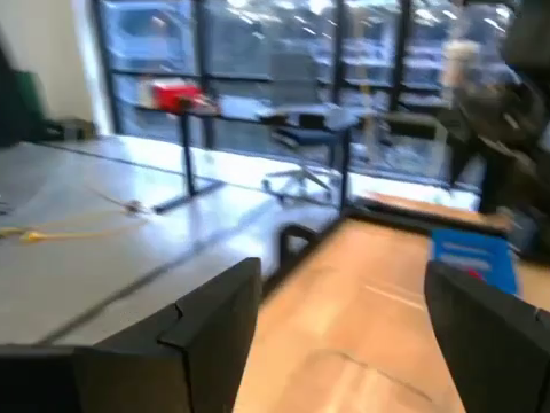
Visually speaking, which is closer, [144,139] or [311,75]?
[311,75]

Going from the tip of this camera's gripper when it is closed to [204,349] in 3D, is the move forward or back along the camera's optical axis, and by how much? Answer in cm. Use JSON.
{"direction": "back", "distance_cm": 4.2}

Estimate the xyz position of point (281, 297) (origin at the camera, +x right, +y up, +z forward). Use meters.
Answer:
(0.010, -0.131, 0.533)

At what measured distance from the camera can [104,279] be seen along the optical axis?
208.6cm

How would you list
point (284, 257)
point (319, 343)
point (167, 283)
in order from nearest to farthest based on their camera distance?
point (319, 343), point (284, 257), point (167, 283)

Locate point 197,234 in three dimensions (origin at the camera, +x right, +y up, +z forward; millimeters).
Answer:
(-516, -191, 2563)

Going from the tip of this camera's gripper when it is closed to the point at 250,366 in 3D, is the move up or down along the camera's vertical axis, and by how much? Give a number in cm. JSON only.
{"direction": "down", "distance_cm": 16.0}

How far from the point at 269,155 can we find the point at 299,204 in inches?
46.79

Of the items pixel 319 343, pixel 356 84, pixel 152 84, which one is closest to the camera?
pixel 319 343

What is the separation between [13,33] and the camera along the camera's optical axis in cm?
434.8

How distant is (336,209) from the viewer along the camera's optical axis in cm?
283.3

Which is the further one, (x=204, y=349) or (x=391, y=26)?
(x=391, y=26)

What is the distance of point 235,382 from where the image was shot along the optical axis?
0.086 m

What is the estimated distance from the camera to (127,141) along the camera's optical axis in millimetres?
4825

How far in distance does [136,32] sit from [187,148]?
7.463 ft

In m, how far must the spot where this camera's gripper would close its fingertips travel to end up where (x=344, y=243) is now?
0.583

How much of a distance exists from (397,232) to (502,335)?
67.9 cm

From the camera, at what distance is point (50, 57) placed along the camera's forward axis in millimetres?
4552

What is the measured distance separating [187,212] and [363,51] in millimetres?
2165

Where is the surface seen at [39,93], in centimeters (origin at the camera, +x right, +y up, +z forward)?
(-277.1, 133.4, 461.8)

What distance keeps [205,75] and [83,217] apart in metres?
2.185

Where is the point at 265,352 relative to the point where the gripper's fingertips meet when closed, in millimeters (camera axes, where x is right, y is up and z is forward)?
(-30, -151, 328)

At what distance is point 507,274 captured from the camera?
496 millimetres

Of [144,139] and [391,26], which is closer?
[391,26]

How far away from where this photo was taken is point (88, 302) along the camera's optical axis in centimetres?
190.7

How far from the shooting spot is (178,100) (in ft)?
8.440

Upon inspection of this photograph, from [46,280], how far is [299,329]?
6.757ft
